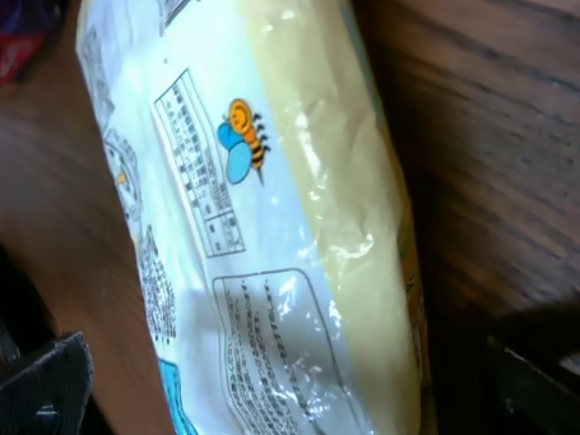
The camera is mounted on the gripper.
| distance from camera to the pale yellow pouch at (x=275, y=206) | 8cm. |
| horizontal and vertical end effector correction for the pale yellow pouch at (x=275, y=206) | Left: 0cm, up: 4cm. |
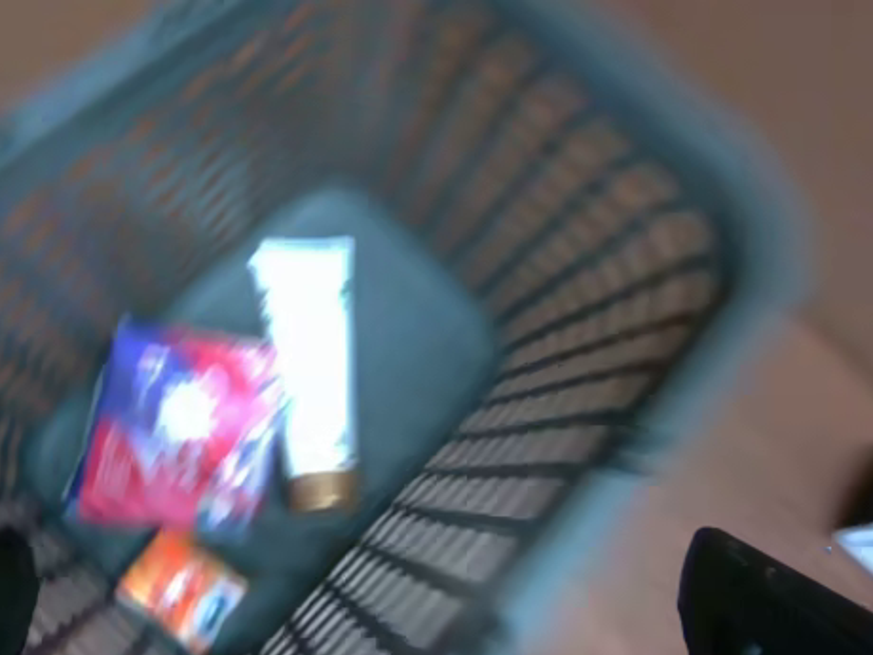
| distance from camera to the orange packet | 42cm. |
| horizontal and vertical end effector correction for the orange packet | Left: 11cm, down: 26cm. |
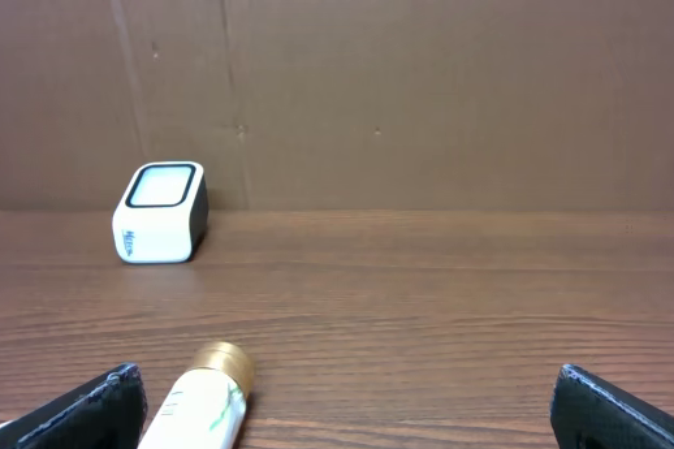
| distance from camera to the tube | 26cm. |
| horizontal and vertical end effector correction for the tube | Left: 9cm, down: 13cm. |
